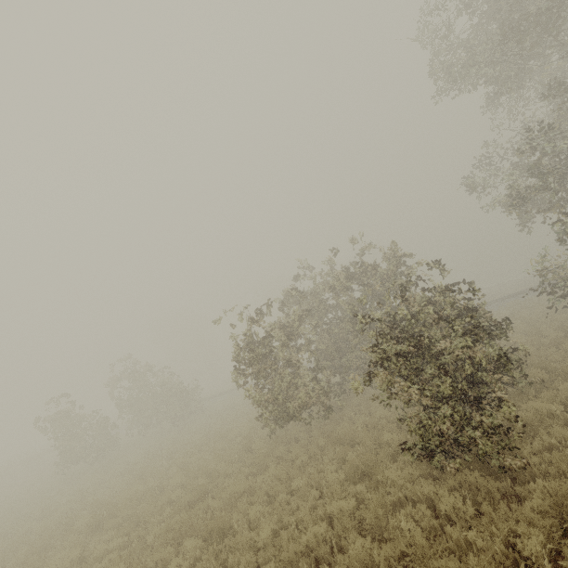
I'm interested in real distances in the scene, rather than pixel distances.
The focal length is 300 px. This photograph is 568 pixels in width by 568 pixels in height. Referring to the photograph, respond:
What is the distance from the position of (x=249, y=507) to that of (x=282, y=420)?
347 cm

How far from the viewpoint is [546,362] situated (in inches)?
433

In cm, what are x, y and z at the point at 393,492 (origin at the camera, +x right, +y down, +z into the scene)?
(246, 473, 663)

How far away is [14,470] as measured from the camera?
2998cm

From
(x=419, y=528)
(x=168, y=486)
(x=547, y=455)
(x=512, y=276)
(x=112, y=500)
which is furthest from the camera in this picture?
(x=512, y=276)

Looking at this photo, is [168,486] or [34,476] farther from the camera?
[34,476]

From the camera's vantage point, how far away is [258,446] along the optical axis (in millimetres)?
12160

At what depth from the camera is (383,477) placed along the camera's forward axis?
272 inches

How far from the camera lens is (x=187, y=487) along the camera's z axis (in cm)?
1084

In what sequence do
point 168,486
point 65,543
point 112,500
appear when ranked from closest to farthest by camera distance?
1. point 65,543
2. point 168,486
3. point 112,500

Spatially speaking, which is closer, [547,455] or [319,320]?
[547,455]

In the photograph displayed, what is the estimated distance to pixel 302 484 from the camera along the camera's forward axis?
8.01 m

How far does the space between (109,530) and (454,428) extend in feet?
36.4

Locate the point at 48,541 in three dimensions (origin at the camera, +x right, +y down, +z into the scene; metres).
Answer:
(-8.53, 9.36, 10.59)

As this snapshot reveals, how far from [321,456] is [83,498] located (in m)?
12.8

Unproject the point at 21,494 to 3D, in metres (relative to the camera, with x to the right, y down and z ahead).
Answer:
(-17.73, 14.26, 19.82)

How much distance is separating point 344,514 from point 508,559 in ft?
9.55

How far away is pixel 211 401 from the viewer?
104 ft

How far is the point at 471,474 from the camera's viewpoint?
627cm

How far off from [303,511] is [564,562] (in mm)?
4847

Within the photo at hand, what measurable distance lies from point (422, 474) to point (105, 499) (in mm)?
13066

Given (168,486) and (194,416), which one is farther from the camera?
(194,416)
